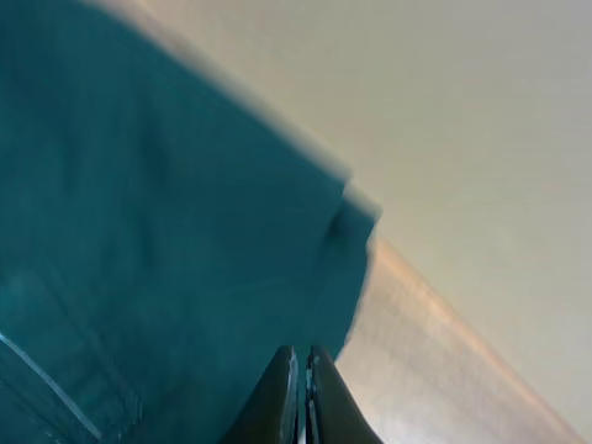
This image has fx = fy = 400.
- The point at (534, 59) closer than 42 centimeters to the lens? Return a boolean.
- true
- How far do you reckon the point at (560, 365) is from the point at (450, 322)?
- approximately 14.3 centimeters
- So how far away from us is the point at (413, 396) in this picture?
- approximately 36.3 centimeters
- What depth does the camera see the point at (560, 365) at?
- approximately 44.9 centimeters
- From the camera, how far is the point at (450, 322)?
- approximately 44.0 centimeters
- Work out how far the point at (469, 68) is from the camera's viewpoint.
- approximately 24.3 centimeters
